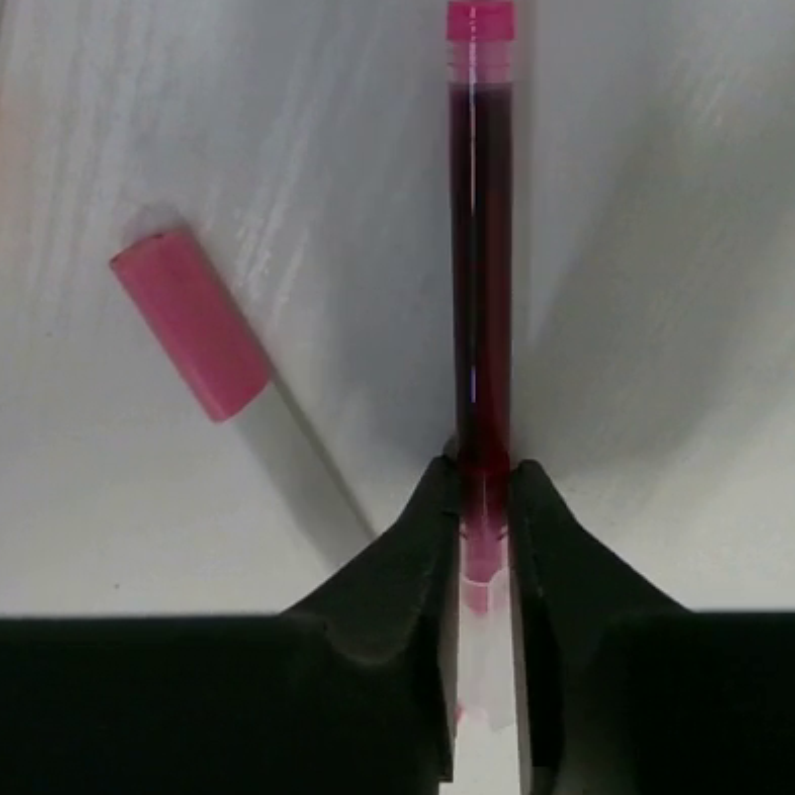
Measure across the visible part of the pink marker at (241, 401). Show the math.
Actual span ≈ 1.2 cm
Edge pixels: (213, 419), (276, 379)
Span in pixels = √((276 − 213)² + (419 − 379)²) = 75 px
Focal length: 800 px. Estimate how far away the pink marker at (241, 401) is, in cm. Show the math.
Distance = focal length × actual span ÷ span in pixels = 800 × 1.2 ÷ 75 = 12.8 cm
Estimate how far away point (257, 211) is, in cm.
12.5
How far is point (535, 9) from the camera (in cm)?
11.1
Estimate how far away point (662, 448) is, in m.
0.15
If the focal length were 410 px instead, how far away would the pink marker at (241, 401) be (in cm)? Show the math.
Distance = focal length × actual span ÷ span in pixels = 410 × 1.2 ÷ 75 = 6.6 cm
